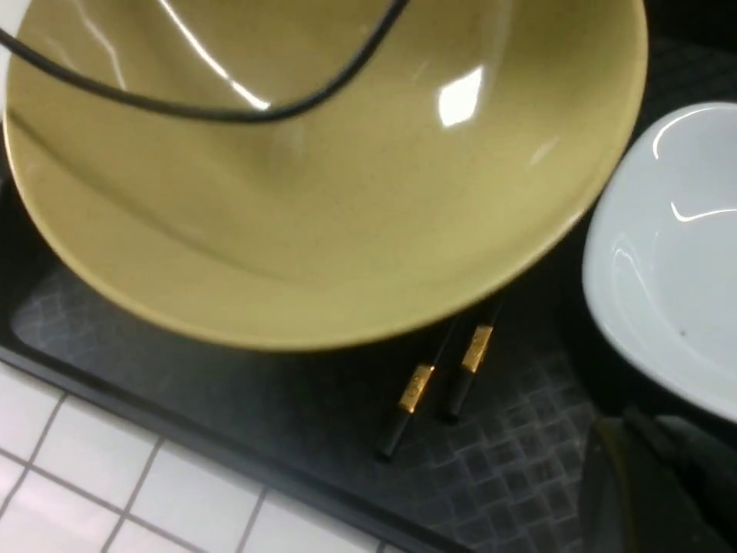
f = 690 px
<question>How far off is pixel (543, 525) from whoever took this picture? Tell me briefly.</question>
<answer>The depth is 243mm.</answer>
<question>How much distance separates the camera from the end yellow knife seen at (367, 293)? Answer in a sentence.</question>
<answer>I can't find the end yellow knife in this picture.</answer>
<question>black chopsticks visible?</question>
<answer>Yes</answer>
<question>What depth does the camera see the dish seen at (730, 269) at? Tell me briefly.</question>
<answer>Its depth is about 272mm.</answer>
<question>If I'm looking through this camera, how far away is pixel (152, 24)? Tell me briefly.</question>
<answer>Roughly 282mm.</answer>
